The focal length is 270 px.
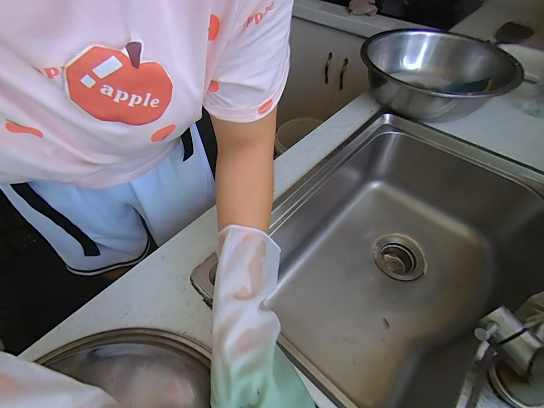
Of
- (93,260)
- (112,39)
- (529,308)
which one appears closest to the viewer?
(112,39)

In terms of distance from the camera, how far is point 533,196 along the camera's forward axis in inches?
19.44

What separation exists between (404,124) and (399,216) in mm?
226

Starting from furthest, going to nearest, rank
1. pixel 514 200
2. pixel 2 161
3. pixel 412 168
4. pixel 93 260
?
pixel 412 168, pixel 93 260, pixel 514 200, pixel 2 161

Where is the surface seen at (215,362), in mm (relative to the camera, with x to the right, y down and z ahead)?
(-52, 148, 252)

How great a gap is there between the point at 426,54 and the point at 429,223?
41.9 centimetres

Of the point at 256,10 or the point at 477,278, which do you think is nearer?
the point at 256,10

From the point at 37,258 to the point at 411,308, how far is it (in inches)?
58.60

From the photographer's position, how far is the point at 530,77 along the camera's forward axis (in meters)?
0.66

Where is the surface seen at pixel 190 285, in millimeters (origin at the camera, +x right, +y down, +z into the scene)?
(-114, 115, 383)

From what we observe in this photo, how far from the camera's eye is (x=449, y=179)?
0.61 m

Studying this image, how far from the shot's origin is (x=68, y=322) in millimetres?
352

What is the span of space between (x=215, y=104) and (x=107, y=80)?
119 millimetres

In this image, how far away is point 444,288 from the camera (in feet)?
1.82

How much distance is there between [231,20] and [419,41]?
64.6cm

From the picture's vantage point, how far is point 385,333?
49.9 centimetres

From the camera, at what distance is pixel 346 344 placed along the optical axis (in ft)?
1.63

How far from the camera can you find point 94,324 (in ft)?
1.15

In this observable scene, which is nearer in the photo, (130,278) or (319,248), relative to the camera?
(130,278)

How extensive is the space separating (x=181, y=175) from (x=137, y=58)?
1.198 ft

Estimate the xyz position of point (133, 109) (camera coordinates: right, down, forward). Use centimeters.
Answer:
(-10.1, -6.9, 19.7)

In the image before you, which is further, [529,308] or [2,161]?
[529,308]

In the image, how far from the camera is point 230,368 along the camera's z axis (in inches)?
9.41
